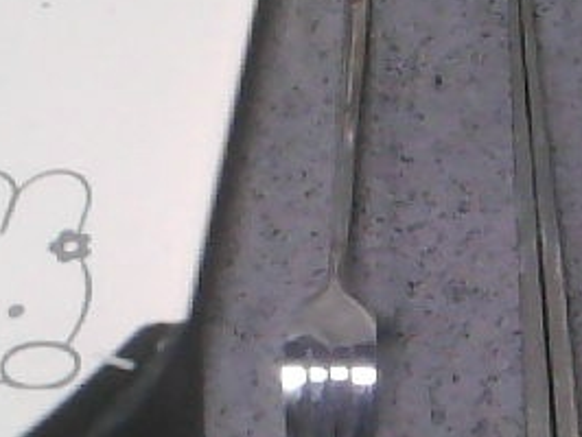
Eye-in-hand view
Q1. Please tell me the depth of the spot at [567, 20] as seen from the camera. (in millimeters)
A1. From the lens, the spot at [567, 20] is about 358 mm away.

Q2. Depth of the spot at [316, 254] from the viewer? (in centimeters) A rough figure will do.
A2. The depth of the spot at [316, 254] is 32 cm.

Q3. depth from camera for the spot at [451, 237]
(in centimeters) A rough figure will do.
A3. From the viewpoint of this photo, the spot at [451, 237] is 31 cm away.

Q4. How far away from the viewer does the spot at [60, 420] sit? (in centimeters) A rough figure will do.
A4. The spot at [60, 420] is at a depth of 10 cm.

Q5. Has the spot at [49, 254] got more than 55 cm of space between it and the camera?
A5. no

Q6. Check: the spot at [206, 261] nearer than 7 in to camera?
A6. no

